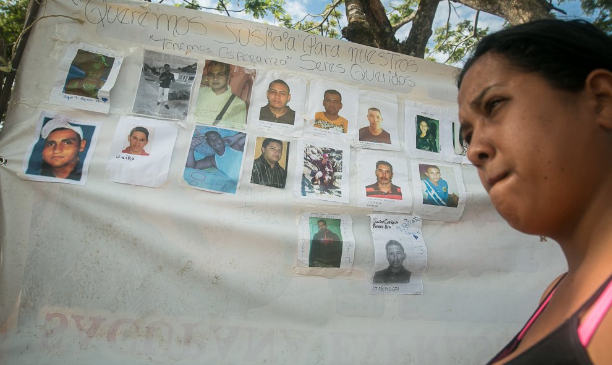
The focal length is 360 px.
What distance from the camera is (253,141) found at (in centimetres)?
164

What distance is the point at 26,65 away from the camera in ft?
4.97

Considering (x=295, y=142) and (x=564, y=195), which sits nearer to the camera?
(x=564, y=195)

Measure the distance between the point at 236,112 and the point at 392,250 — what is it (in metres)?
0.96

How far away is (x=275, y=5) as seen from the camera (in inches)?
225

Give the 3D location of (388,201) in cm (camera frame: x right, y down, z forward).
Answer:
(40, 9, 172)

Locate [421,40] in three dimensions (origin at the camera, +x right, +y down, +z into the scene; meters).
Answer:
(1.02, -1.26, 3.16)

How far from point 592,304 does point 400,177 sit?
4.11ft

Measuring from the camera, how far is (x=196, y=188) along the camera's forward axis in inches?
60.6

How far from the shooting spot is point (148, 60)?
164 cm

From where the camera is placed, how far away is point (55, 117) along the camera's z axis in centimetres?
148

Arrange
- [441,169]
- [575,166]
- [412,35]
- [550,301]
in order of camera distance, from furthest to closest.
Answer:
[412,35] > [441,169] > [550,301] > [575,166]

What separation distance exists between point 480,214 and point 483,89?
1316 mm

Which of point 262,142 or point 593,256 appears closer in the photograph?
point 593,256

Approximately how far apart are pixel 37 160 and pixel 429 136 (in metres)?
1.80

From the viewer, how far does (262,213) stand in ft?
5.20

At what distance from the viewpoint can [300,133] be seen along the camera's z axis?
1.72 meters

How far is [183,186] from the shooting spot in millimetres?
1535

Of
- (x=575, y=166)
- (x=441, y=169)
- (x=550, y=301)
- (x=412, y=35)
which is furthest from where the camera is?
(x=412, y=35)

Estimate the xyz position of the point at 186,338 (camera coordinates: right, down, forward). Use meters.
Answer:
(-0.47, 0.62, 1.41)

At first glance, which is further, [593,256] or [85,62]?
[85,62]

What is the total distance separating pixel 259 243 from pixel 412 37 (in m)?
2.52

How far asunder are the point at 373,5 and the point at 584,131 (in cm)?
289
